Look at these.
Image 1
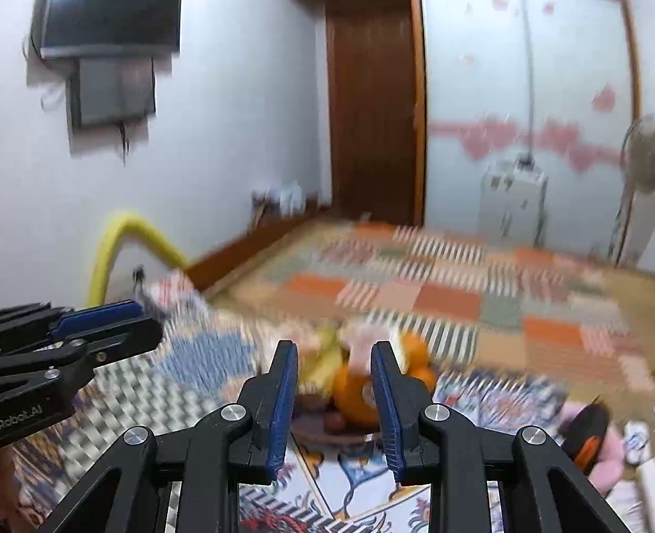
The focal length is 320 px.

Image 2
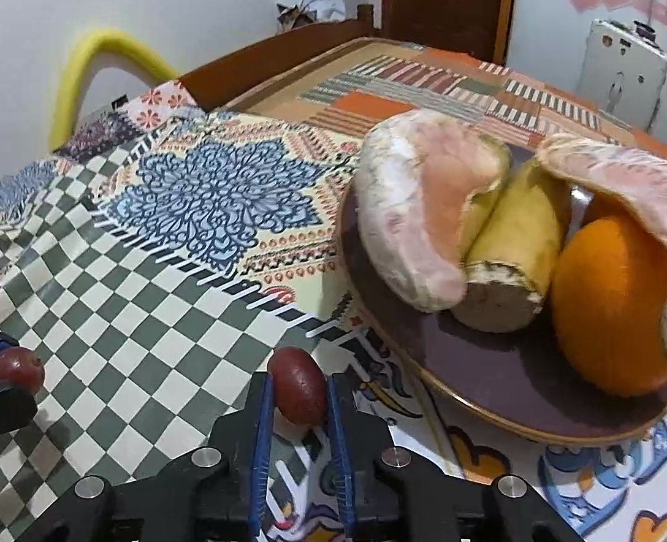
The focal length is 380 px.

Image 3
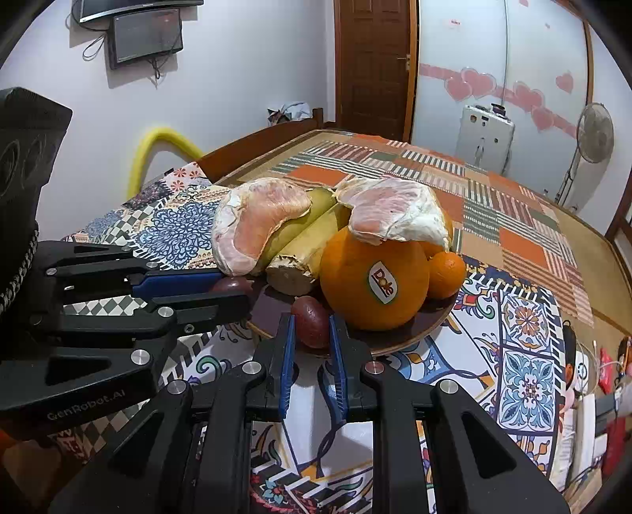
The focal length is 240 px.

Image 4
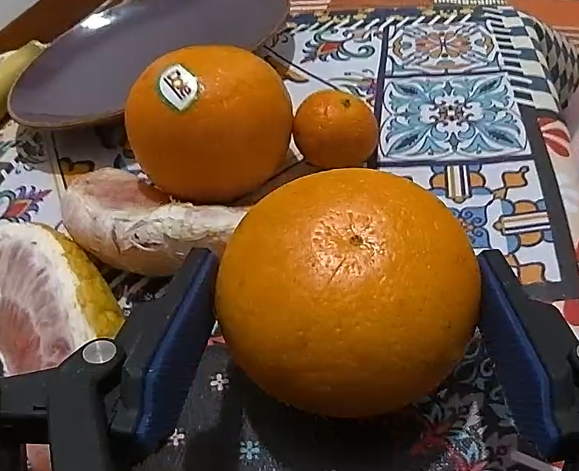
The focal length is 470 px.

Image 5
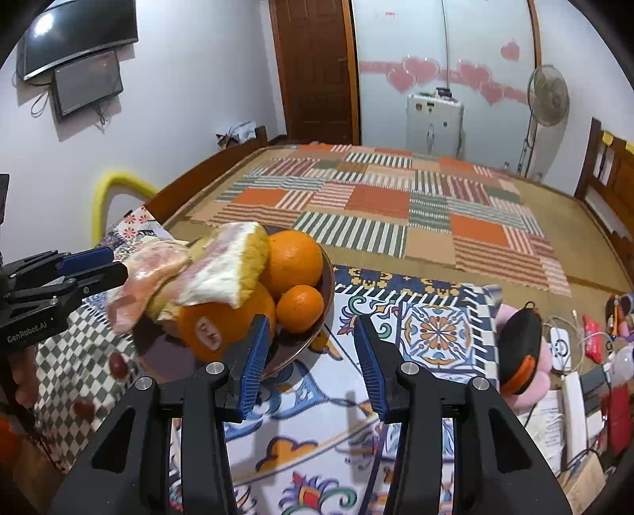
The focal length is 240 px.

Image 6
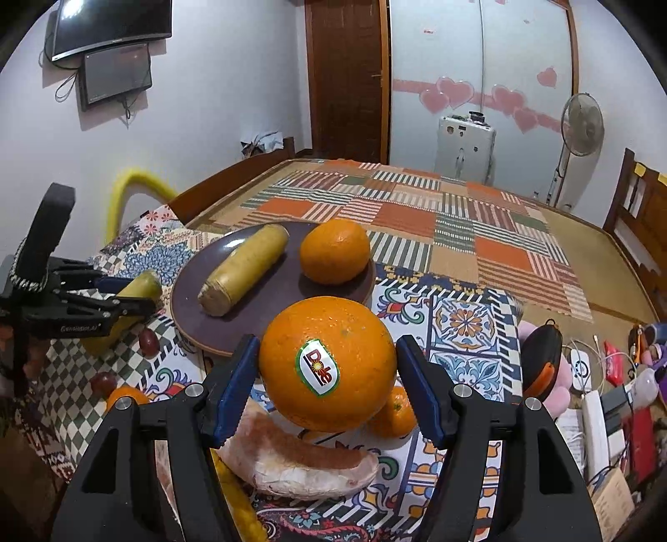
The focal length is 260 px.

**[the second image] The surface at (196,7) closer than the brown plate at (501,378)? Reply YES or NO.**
NO

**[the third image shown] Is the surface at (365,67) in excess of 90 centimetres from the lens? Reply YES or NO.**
YES

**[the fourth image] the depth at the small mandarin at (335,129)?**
17.3 centimetres

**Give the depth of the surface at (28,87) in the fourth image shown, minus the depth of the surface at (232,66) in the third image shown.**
-88.0 centimetres

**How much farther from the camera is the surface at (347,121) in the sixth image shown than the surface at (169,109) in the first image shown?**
98.7 centimetres

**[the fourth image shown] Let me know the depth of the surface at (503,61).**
21.9 centimetres

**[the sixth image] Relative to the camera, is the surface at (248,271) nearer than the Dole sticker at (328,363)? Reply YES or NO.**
NO

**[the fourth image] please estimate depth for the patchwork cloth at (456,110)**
20.1 centimetres

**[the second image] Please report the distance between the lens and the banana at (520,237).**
13.3 centimetres

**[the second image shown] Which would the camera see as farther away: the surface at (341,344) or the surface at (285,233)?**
The surface at (285,233)

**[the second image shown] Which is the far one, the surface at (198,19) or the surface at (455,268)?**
The surface at (198,19)

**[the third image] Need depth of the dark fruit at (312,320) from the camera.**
11.9 centimetres

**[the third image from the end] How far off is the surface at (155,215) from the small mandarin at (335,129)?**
7.3 centimetres

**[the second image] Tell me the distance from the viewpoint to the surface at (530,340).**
13.8 centimetres

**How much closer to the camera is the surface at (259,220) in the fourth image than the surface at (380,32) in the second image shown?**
226.6 centimetres

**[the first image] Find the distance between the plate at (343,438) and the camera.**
24.9 centimetres

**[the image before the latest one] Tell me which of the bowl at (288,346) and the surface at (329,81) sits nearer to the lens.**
The bowl at (288,346)

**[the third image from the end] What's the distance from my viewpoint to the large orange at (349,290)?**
9.1 centimetres

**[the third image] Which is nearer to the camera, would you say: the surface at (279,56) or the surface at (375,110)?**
The surface at (279,56)

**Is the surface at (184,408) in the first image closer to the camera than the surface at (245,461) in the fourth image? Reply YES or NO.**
NO

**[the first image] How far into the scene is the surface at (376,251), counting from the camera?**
119.2 centimetres

